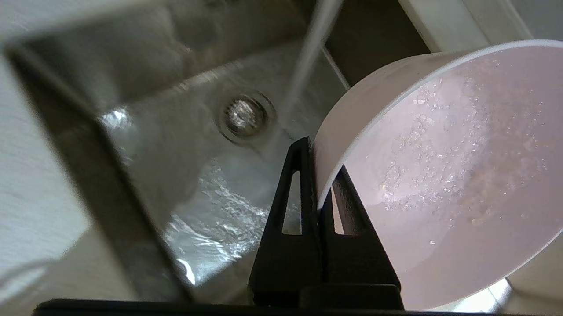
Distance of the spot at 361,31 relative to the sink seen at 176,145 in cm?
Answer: ~40.3 centimetres
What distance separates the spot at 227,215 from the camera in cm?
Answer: ~50.0 centimetres
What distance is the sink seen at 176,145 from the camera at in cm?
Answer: ~51.3 centimetres
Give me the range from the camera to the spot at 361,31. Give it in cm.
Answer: ~53.8 centimetres
